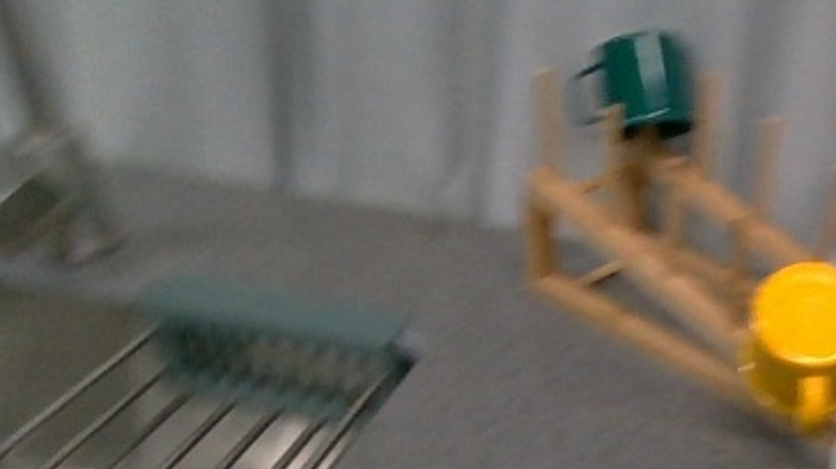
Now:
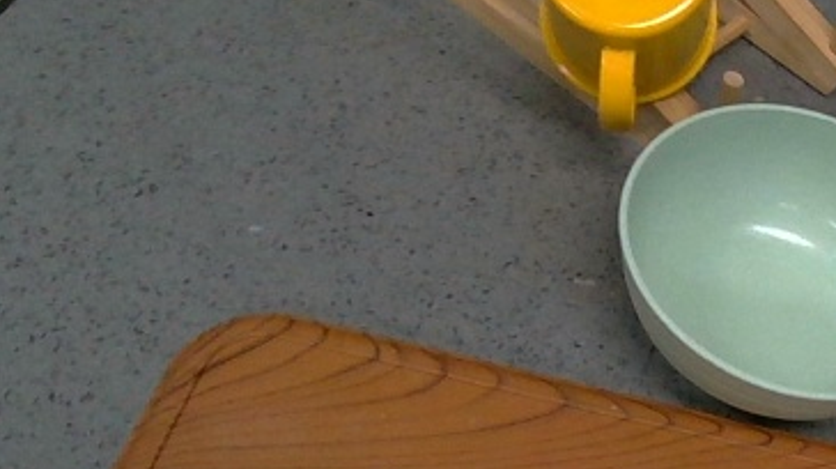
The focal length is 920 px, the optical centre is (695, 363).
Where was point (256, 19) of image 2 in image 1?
[540, 392]
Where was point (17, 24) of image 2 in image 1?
[392, 410]
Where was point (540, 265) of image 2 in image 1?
out of view
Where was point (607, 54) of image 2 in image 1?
[806, 381]
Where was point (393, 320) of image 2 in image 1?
out of view
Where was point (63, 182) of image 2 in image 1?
out of view
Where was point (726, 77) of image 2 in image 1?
out of view
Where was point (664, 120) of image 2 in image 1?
out of view
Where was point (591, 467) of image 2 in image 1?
out of view
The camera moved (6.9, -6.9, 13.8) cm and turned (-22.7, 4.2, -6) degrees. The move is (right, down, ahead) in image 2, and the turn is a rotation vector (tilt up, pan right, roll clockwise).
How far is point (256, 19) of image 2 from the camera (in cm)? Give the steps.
In image 1: (540, 392)
Lens distortion: small
Corrected for the turn = (540, 392) rotated by (22.7, -4.2, 6) degrees = (473, -13)
Shift in x = 473 − 256 = 217 px
Pixels from centre = 473 − 695 = -222 px
Depth = (focal length × move right − pixels from centre × move ahead) ÷ shift = (920 × 6.9 − (-222) × 13.8) ÷ 217 = (6348 − (-3063.6)) ÷ 217 = 9411.6 ÷ 217 = 43.4 cm
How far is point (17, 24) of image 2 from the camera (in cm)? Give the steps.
In image 1: (392, 410)
Lens distortion: too large to triangulate
Depth ≈ 39.3 cm
